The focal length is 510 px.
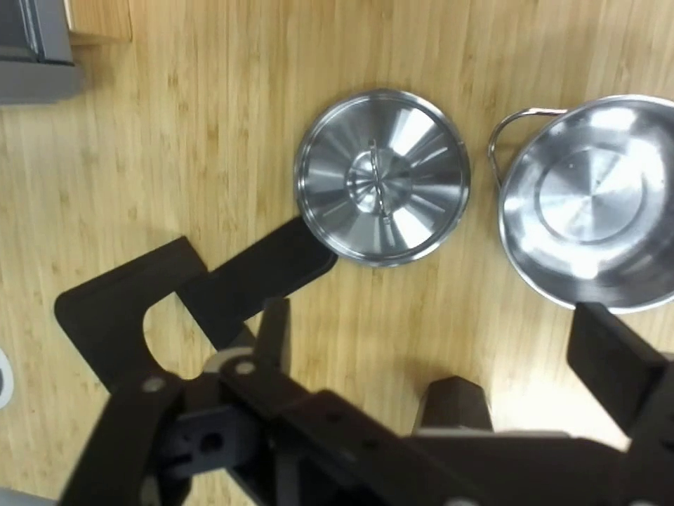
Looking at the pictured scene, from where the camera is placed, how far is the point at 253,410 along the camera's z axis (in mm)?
103

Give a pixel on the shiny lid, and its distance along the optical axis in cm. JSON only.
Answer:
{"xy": [405, 211], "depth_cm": 36.0}

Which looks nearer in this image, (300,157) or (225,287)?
(300,157)

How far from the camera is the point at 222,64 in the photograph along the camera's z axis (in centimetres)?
36.7

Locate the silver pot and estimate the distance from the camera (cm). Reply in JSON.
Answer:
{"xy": [590, 280], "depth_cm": 31.8}

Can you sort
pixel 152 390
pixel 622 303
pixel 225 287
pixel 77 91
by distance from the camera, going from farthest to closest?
pixel 225 287 > pixel 77 91 > pixel 622 303 > pixel 152 390

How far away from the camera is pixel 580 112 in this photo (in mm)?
280

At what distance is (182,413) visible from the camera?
0.352 ft

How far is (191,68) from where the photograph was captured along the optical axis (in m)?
0.374

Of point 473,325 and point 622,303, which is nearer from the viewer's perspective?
point 622,303

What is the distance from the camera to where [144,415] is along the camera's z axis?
9.7 cm

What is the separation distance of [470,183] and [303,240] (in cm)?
12.7

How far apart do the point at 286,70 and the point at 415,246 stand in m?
0.151

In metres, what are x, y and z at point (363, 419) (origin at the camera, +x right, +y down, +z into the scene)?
(0.005, 0.030, 0.091)

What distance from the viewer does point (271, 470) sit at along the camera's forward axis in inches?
4.08

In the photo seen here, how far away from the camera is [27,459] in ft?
1.780

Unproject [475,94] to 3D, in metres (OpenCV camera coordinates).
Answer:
(0.089, -0.102, 0.331)

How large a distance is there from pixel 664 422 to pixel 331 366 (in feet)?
1.100
